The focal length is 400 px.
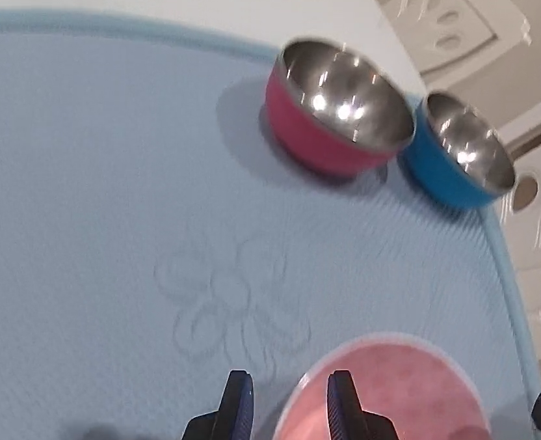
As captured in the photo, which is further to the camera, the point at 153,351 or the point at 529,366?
the point at 529,366

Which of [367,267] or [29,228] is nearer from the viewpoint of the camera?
[29,228]

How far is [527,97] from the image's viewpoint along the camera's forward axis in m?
1.22

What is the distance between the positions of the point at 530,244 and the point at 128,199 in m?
0.44

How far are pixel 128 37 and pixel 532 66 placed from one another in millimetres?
1335

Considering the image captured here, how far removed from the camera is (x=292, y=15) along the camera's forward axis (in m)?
0.46

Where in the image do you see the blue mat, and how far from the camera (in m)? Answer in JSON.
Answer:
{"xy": [30, 209], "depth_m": 0.204}

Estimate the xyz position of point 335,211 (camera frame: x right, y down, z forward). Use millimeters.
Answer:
(48, -7, 293)

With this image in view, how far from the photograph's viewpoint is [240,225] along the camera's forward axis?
0.26 metres

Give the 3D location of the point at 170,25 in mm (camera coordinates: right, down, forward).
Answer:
(-93, -185, 335)

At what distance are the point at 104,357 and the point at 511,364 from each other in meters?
0.32

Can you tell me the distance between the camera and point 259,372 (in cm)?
20.9

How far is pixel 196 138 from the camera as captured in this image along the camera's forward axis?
27.7 cm

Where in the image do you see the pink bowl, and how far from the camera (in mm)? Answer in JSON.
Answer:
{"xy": [434, 401], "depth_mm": 191}

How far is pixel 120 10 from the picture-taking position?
339mm

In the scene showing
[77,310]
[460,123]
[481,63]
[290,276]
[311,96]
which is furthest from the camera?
[481,63]

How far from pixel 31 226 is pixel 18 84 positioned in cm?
12.4

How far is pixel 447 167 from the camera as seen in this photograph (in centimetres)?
31.0

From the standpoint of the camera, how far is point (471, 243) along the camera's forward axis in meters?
0.34
